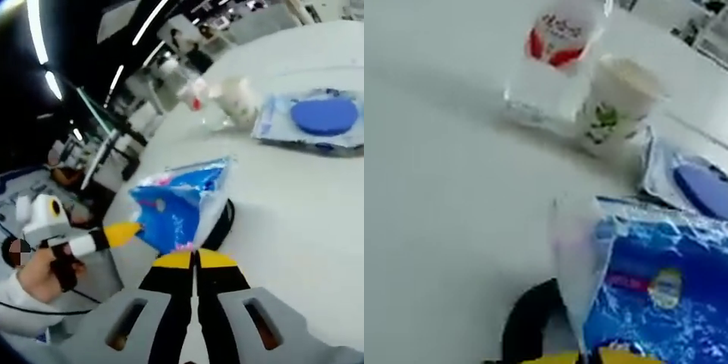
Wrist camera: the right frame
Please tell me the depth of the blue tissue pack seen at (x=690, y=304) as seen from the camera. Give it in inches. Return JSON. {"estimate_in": 5.8}
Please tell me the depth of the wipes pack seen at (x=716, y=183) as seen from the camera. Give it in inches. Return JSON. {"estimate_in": 14.8}
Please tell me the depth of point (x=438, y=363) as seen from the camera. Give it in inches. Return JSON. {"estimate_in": 6.2}
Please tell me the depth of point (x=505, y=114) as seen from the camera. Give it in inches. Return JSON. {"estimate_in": 12.9}
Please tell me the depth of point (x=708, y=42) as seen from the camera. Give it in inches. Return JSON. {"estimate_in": 114.1}
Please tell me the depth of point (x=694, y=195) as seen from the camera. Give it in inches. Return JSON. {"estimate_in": 13.2}
